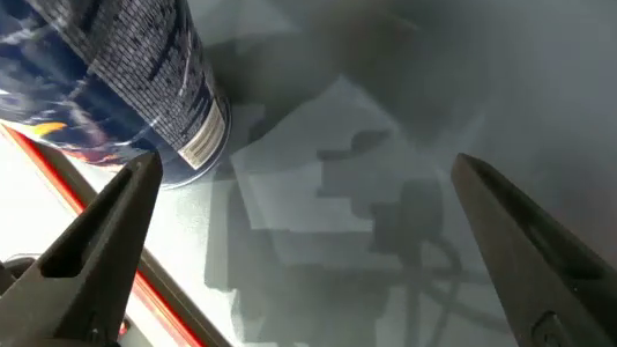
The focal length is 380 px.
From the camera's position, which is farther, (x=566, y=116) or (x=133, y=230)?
(x=566, y=116)

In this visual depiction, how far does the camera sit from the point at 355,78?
21.2cm

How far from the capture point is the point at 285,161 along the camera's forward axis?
0.645 ft

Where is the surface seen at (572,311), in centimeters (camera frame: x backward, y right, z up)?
(-7.5, 5.0, -2.7)

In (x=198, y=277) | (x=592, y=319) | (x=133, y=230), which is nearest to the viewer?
(x=592, y=319)

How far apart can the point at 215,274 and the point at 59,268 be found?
107 millimetres

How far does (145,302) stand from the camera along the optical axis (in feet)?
0.578

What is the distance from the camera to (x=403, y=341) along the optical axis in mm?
184

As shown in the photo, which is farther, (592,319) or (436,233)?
(436,233)

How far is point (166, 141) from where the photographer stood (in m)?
0.129

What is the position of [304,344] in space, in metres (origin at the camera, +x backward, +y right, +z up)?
(-0.177, -0.002, -0.080)

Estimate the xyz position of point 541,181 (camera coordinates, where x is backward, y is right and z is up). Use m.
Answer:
(-0.212, 0.125, -0.004)

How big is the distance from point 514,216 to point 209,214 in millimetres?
135

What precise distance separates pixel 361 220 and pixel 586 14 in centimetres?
18.2

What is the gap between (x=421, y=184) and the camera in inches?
7.97

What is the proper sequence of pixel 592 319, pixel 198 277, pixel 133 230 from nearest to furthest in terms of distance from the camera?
pixel 592 319, pixel 133 230, pixel 198 277

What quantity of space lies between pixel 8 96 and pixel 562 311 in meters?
0.122

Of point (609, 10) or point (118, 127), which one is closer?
point (118, 127)

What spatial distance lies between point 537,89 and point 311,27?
0.439 ft

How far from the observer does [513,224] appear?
94 mm

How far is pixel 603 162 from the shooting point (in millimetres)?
219

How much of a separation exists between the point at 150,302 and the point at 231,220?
5.5cm

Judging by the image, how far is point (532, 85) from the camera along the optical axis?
8.81 inches
